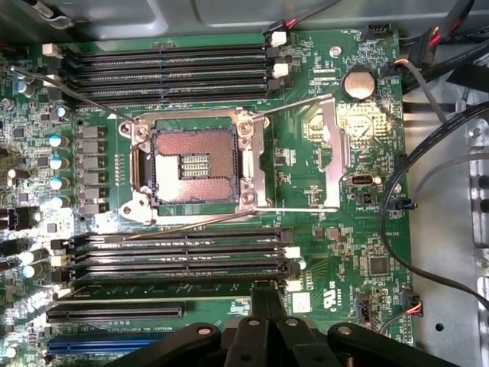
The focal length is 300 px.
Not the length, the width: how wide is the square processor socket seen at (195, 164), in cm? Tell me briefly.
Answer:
5.7 cm, roughly.
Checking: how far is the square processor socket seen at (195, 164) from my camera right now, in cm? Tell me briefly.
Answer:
Roughly 20.5 cm from the viewpoint.
